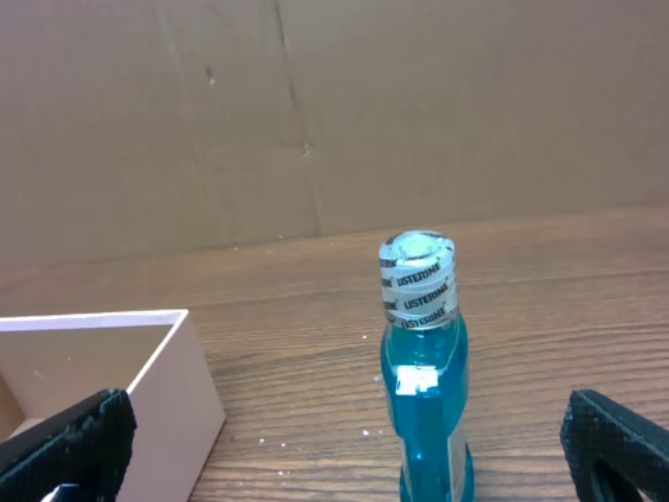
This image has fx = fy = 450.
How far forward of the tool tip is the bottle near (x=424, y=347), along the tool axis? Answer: 0.084 metres
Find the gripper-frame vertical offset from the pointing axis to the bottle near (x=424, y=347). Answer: down 0.046 metres
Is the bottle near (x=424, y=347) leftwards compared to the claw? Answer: no
